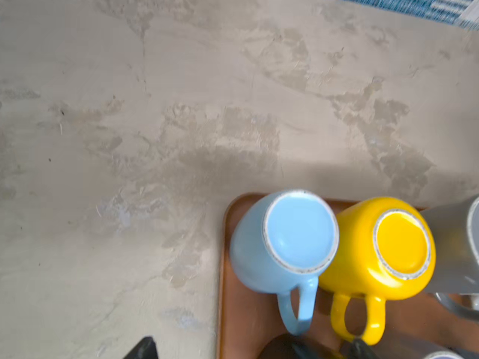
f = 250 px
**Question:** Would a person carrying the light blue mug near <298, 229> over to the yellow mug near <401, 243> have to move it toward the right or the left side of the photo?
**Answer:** Right.

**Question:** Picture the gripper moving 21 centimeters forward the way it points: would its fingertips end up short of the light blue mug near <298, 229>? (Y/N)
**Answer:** N.

